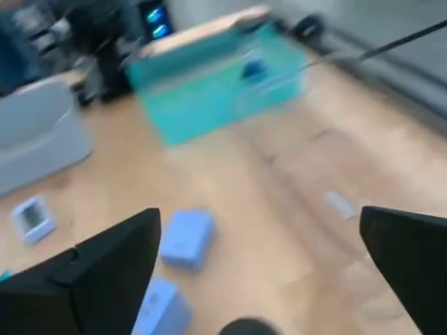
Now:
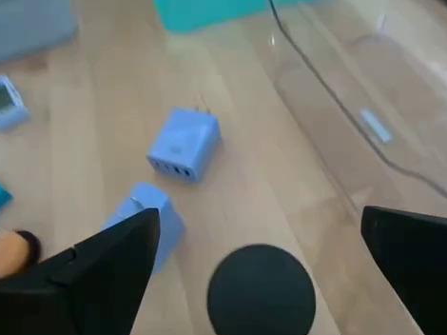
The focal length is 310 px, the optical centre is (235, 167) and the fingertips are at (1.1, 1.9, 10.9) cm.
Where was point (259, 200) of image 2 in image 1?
[251, 280]
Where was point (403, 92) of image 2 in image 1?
[359, 174]
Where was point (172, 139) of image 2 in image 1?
[176, 237]
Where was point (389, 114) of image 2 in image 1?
[350, 193]
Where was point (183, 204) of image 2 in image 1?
[188, 291]
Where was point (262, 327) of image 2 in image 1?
out of view
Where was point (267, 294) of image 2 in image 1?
out of view
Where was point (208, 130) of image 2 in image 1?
[205, 227]
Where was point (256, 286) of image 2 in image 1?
out of view
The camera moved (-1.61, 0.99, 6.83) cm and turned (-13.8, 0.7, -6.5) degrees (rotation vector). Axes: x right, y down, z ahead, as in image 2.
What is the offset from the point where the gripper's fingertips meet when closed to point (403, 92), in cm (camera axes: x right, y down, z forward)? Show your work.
Same point in image 1: (359, 174)
Lens distortion: small
Corrected for the turn = (359, 174) rotated by (13.8, -0.7, 6.5) degrees = (360, 113)
Shift in x = 360 - 403 = -43 px
Pixels from centre = 360 - 235 = 125 px
Depth = (focal length * move right - pixels from centre * move ahead) / shift = (310 * (-1.61) - 125 * 6.83) / (-43) = (-499.1 - 853.75) / (-43) = -1352.85 / (-43) = 31.5 cm
Right of the camera ≈ 17.3 cm
Down from the camera ≈ -7.6 cm
From the fingertips = (right, down, depth) - fingertips = (17.3, -7.6, 31.5) - (1.1, 1.9, 10.9) = (16.2, -9.5, 20.6) cm
Between the fingers? no
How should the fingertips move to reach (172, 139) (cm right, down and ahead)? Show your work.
Same point in image 1: (176, 237)
Lens distortion: small
Corrected for the turn = (176, 237) rotated by (13.8, -0.7, 6.5) degrees = (170, 154)
Shift in y = 154 - 139 = 15 px
Pixels from centre = 154 - 167 = -13 px
Depth = (focal length * move down - pixels from centre * move ahead) / shift = (310 * 0.99 - (-13) * 6.83) / 15 = (306.9 - (-88.79)) / 15 = 395.69 / 15 = 26.4 cm
Right of the camera = (x - centre x) * depth / focal length = (172 - 235) * 26.4 / 310 = -5.4 cm
Down from the camera = (y - centre y) * depth / focal length = (139 - 167) * 26.4 / 310 = -2.4 cm
From the fingertips = (right, down, depth) - fingertips = (-5.4, -2.4, 26.4) - (1.1, 1.9, 10.9) = (-6.5, -4.3, 15.5) cm
Between the fingers? no
